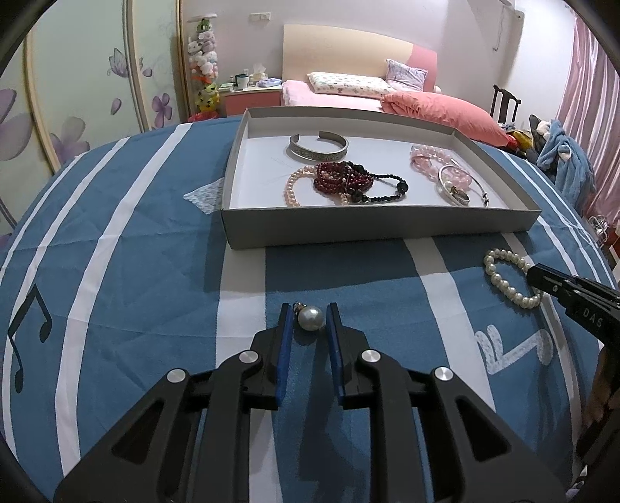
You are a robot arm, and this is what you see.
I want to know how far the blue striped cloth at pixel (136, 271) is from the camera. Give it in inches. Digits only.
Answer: 5.4
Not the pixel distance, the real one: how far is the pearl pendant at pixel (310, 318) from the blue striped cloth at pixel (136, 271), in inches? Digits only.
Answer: 5.0
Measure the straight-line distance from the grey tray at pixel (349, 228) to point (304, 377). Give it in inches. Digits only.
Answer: 3.6
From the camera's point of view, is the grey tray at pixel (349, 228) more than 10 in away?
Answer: nope
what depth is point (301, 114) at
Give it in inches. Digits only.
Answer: 10.6
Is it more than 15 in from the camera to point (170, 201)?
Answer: nope
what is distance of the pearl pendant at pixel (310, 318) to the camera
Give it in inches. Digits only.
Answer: 4.6
